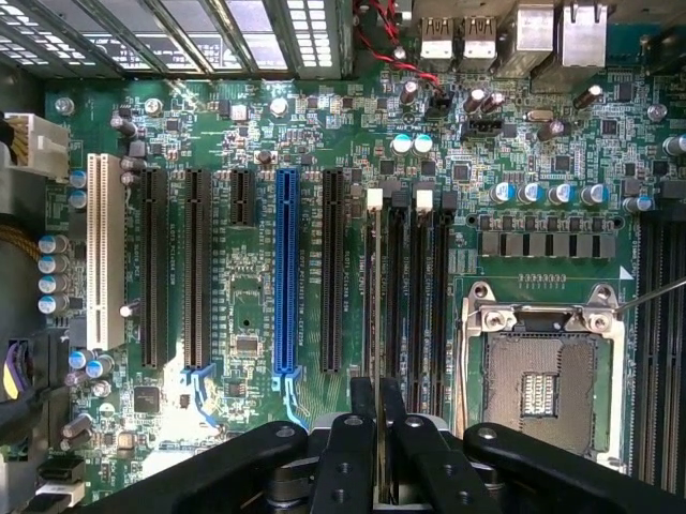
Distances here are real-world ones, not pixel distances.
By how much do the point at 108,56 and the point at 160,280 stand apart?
97 mm

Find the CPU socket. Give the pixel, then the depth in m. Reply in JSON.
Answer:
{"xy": [547, 375], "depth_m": 0.191}

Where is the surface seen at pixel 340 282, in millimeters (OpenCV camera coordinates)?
(-1, 9, 190)

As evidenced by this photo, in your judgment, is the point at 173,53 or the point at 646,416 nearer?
the point at 173,53

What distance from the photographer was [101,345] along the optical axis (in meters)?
0.182

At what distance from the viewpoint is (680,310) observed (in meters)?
0.187

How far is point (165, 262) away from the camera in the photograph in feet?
0.636

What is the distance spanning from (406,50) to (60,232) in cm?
17.9

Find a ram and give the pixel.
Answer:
(375, 321)

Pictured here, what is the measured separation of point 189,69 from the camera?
0.186m

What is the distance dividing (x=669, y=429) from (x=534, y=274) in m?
0.094

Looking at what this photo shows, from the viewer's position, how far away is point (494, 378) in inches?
7.55

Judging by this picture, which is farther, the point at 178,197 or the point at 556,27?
the point at 178,197

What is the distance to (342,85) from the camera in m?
0.192

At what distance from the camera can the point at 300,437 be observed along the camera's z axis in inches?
3.88

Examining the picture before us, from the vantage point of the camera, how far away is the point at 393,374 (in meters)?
0.192

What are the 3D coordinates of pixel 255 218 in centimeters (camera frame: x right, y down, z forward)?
(-4.0, -2.0, 19.4)

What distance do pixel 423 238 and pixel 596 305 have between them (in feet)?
0.279
